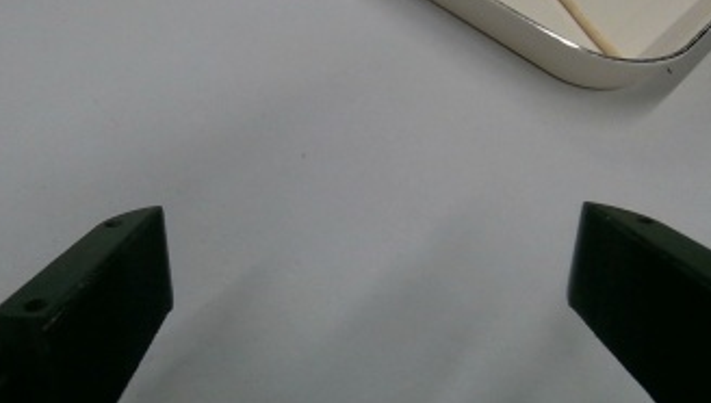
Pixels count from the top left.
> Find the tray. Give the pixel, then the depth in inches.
(512,27), 6.7 in
